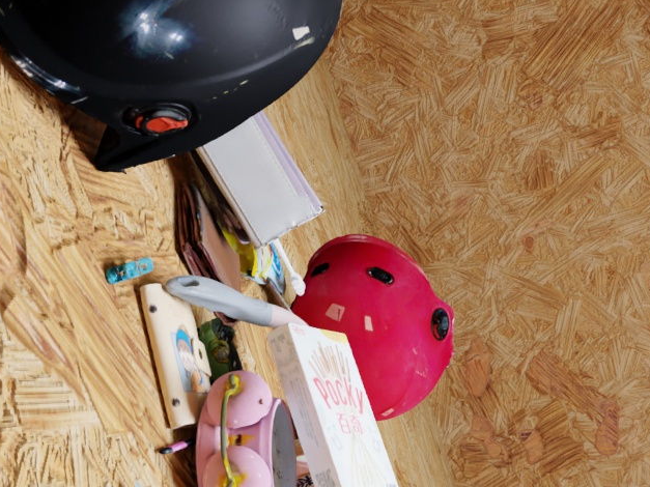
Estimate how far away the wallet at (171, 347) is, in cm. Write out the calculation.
Opposite edges: (159, 283), (191, 426)
True size ≈ 11.9 cm
Size in pixels = √((191 - 159)² + (426 - 283)²) = 147 px
Focal length ≈ 950 px
Distance = focal length × true size / size in pixels = 950 × 11.9 / 147 = 76.9 cm
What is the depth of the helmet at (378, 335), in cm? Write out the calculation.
Opposite edges: (323, 244), (434, 388)
True size ≈ 22.3 cm
Size in pixels = √((434 - 323)² + (388 - 244)²) = 182 px
Distance = focal length × true size / size in pixels = 950 × 22.3 / 182 = 116.4 cm
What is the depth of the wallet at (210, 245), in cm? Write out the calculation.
Opposite edges: (179, 188), (241, 292)
True size ≈ 12.2 cm
Size in pixels = √((241 - 179)² + (292 - 188)²) = 121 px
Distance = focal length × true size / size in pixels = 950 × 12.2 / 121 = 95.8 cm
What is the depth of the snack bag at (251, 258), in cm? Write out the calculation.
Opposite edges: (219, 222), (282, 294)
True size ≈ 11.4 cm
Size in pixels = √((282 - 219)² + (294 - 222)²) = 96 px
Distance = focal length × true size / size in pixels = 950 × 11.4 / 96 = 112.8 cm
